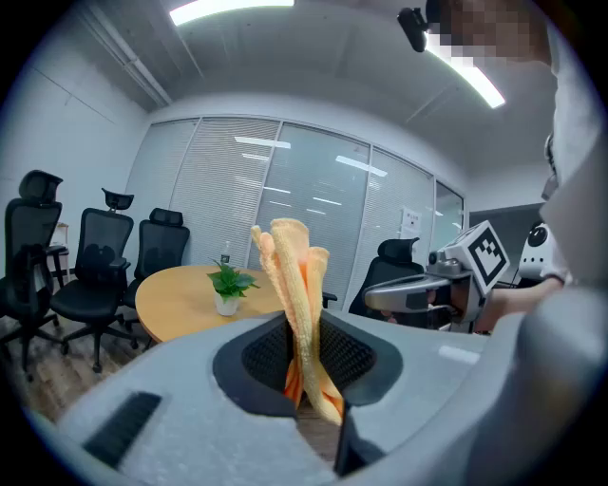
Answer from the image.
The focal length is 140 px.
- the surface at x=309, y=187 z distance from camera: 1.46 meters
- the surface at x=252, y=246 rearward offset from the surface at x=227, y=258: 0.36 meters
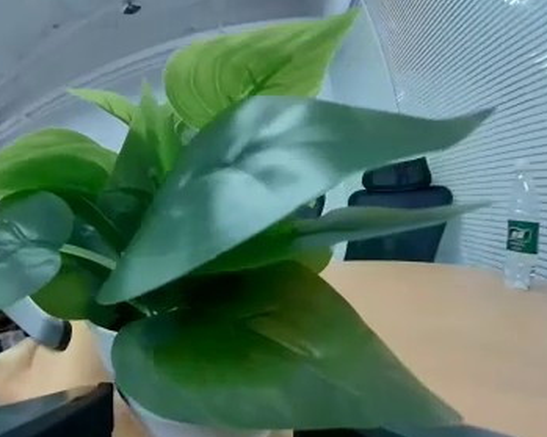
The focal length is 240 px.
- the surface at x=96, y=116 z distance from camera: 2.56 meters
